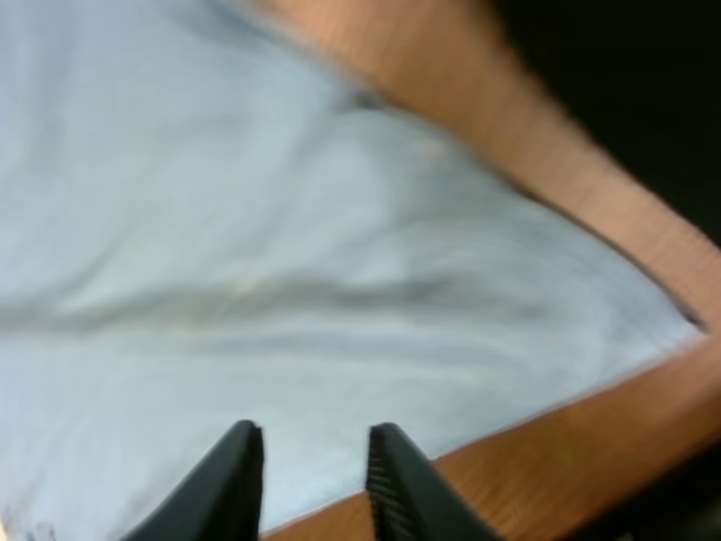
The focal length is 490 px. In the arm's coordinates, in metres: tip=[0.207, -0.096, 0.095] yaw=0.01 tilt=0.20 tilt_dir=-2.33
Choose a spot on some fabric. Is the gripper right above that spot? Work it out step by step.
Fabric: at (173, 245)
Going straight down, the gripper lands at: (354, 210)
Offset right in the picture ≈ -0.074 m
Offset up in the picture ≈ -0.021 m
Picture right, in the arm's axes = (cos(yaw), sin(yaw)) = (cos(0.01), sin(0.01)) = (1.000, 0.010)
Picture up, in the arm's axes = (-sin(yaw), cos(yaw)) = (-0.010, 1.000)
Move = offset right · picture right + offset up · picture up = -0.074 · (1.000, 0.010) + (-0.021) · (-0.010, 1.000) = (-0.074, -0.022) m
Target = tip + move = (0.207, -0.096) + (-0.074, -0.022) = (0.133, -0.118) m
Length of the move = √((-0.074)² + (-0.022)²) = 0.077 m
Lined up (within 0.02 m)? 0.077 ≥ 0.02, so no
